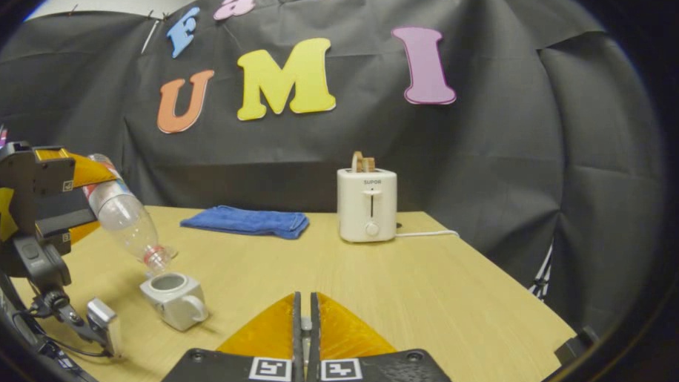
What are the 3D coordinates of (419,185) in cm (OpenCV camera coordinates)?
(23.8, -2.0, 67.6)

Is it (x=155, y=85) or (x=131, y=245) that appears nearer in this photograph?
(x=131, y=245)

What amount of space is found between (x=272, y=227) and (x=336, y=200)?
24.7 cm

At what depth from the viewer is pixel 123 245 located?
0.165 metres

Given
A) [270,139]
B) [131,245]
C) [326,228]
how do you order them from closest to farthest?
[131,245] < [326,228] < [270,139]

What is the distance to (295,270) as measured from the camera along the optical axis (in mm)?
367

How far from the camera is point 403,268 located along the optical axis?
0.364m

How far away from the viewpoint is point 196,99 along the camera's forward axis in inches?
29.17

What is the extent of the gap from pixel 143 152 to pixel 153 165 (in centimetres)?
10.6

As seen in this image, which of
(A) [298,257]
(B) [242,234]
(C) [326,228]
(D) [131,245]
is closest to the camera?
(D) [131,245]

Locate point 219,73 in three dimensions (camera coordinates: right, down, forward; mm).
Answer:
(-445, -523, 719)

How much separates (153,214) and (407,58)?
3.349 ft

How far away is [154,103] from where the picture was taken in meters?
0.760

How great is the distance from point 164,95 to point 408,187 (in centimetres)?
108.4

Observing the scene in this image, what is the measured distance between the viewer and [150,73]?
2.434 feet

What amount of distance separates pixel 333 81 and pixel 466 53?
43.3 centimetres

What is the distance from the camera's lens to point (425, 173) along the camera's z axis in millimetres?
658

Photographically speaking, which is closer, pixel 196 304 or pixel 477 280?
pixel 196 304

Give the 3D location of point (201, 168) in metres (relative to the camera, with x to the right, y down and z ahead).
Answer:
(-0.496, -0.094, 0.750)

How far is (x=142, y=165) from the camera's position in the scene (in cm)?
79.1

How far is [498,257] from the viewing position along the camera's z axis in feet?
1.939

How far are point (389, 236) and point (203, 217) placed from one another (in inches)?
20.14
